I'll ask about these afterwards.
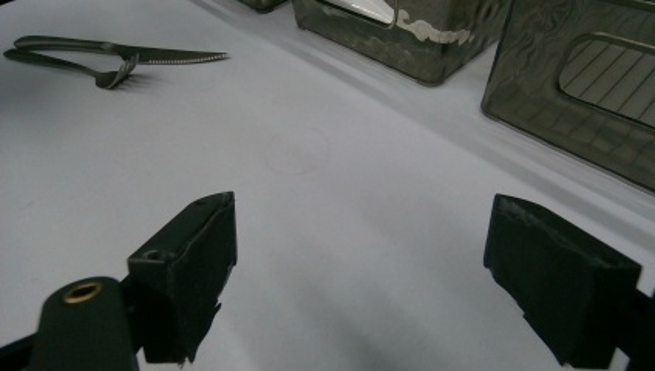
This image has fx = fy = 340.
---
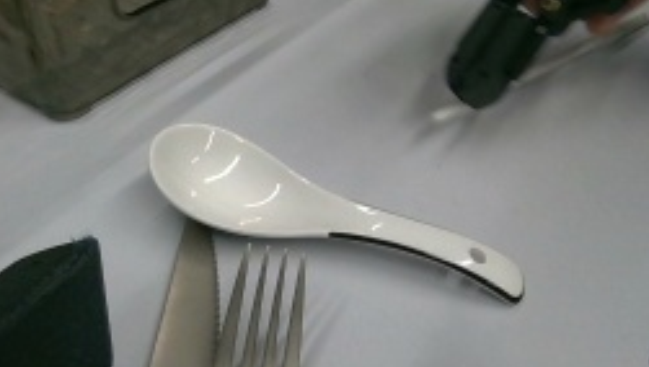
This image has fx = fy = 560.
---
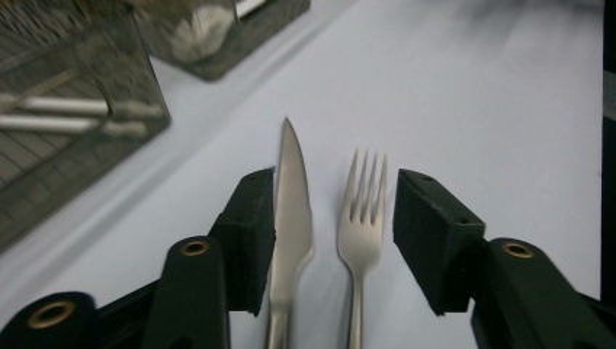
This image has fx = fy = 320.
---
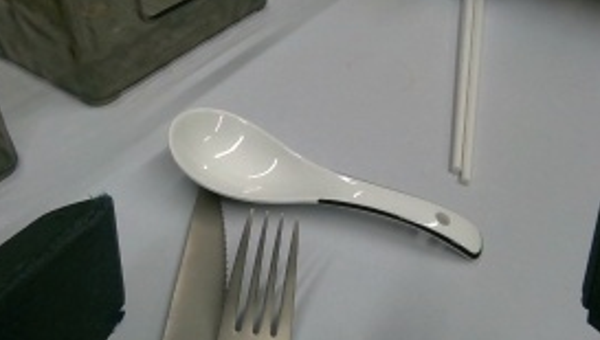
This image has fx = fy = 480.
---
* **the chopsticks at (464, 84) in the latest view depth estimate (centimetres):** 28.4
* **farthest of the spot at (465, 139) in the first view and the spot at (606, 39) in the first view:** spot at (465, 139) in the first view
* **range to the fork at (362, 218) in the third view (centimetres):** 17.8
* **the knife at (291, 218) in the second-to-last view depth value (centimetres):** 17.4
